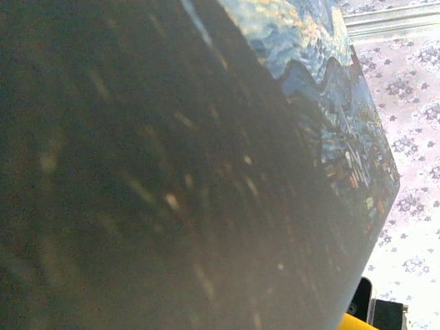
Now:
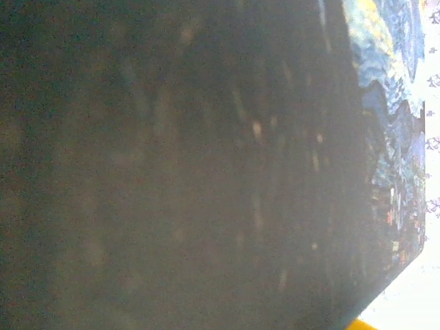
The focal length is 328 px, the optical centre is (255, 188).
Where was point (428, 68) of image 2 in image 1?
hidden
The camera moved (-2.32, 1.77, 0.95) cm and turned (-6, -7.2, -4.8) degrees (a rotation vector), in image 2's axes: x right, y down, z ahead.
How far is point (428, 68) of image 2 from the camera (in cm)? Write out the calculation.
In image 1: hidden, so can't triangulate
Estimated depth ≈ 60.4 cm
